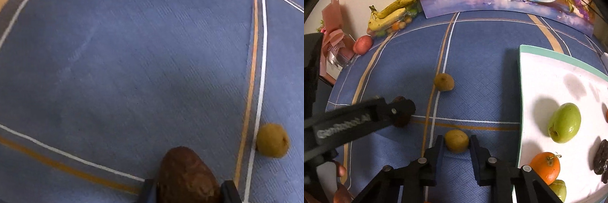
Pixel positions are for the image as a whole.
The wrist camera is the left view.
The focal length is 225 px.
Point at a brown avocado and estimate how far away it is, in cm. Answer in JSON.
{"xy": [187, 187], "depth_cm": 10.5}
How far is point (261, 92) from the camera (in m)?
0.165
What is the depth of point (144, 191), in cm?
10.4
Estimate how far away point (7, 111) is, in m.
0.107
